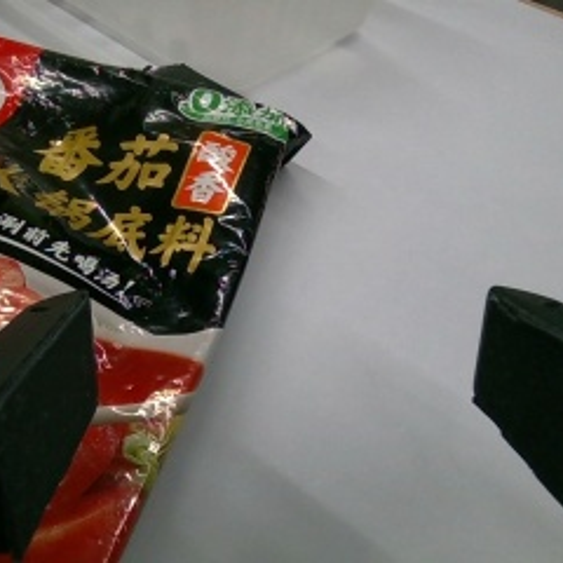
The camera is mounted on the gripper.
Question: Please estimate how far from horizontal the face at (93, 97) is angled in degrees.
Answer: Approximately 15 deg

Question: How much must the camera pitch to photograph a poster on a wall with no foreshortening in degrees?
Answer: Approximately 50 deg

